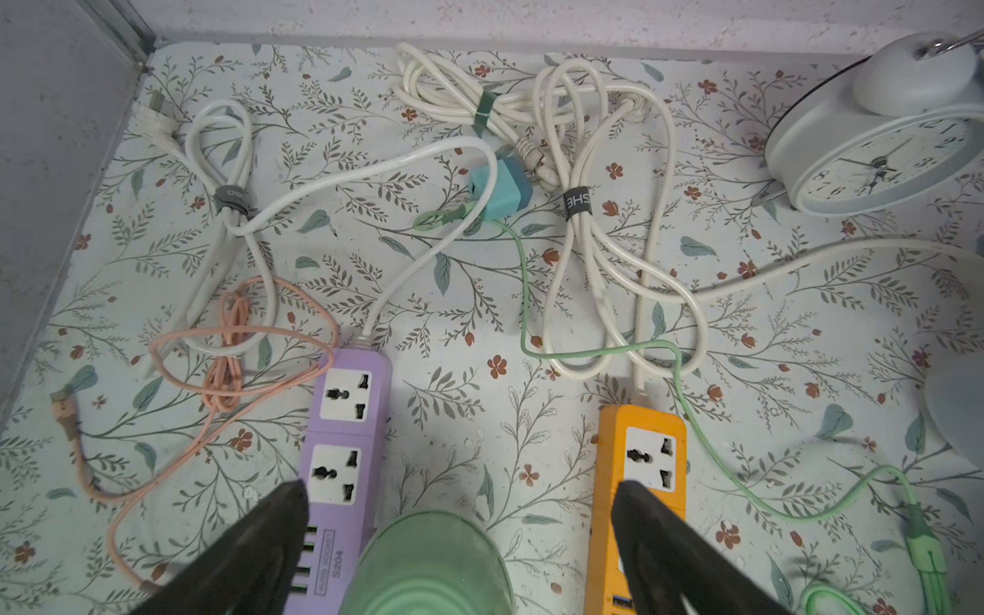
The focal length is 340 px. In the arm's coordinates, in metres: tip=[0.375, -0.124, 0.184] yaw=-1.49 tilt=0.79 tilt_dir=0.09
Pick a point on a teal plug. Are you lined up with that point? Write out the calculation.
Teal plug: at (514, 188)
Where the gripper would land if lowered vertically: (471, 454)
Gap right in the image ≈ 0.037 m
Gap up in the image ≈ 0.200 m
Image right, in the arm's axes = (cos(yaw), sin(yaw)) = (cos(-1.49), sin(-1.49)) = (0.081, -0.997)
Image up, in the arm's axes = (-sin(yaw), cos(yaw)) = (0.997, 0.081)
Move = gap right · image right + gap up · image up = 0.037 · (0.081, -0.997) + 0.200 · (0.997, 0.081) = (0.202, -0.021) m
Goal = tip + move = (0.375, -0.124) + (0.202, -0.021) = (0.577, -0.145) m
Distance to move = √(0.202² + (-0.021)²) = 0.203 m
Lined up (within 0.02 m)? 0.203 ≥ 0.02, so no
